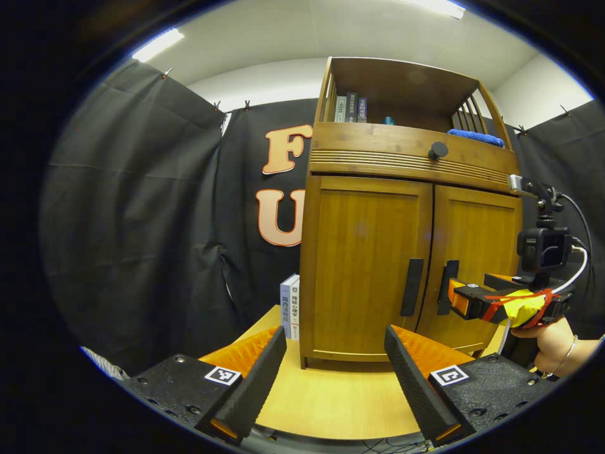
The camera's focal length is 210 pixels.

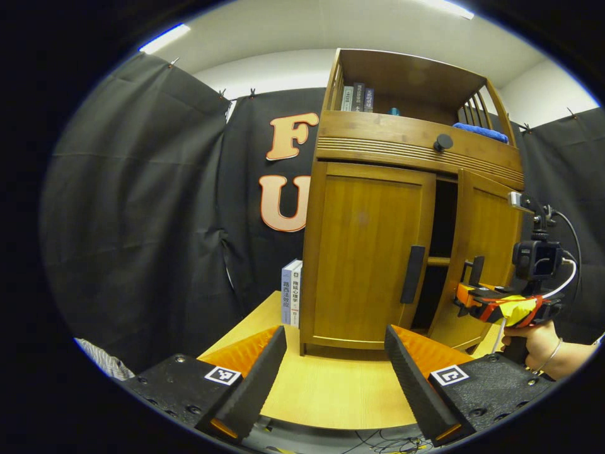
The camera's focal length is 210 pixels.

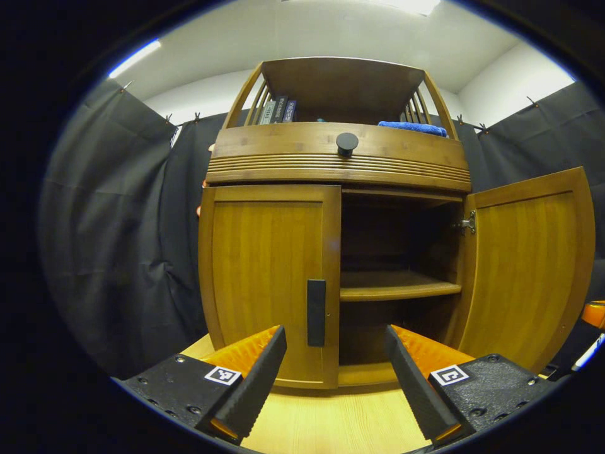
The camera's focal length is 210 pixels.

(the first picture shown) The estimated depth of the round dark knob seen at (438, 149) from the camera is 32 centimeters.
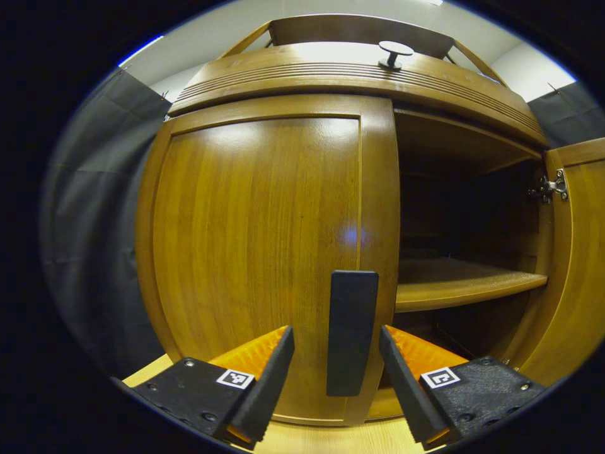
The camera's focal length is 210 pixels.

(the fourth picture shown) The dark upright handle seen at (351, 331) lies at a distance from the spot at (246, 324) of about 10 centimeters.
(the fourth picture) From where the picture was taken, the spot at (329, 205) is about 16 centimeters away.
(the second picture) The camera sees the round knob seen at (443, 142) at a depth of 31 centimeters.
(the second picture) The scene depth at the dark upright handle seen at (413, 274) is 35 centimeters.
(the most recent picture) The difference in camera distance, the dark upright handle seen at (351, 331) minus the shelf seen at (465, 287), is -6 centimeters.
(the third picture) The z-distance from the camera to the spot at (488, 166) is 70 centimeters.
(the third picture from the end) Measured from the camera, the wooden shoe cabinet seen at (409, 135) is 36 centimeters away.
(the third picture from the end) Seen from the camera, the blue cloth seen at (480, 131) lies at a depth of 32 centimeters.
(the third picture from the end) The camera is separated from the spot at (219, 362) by 8 centimeters.
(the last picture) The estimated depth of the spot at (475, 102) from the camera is 12 centimeters.
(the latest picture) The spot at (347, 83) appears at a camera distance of 15 centimeters.
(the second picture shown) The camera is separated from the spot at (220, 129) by 101 centimeters.
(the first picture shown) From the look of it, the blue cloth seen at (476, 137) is 33 centimeters from the camera.
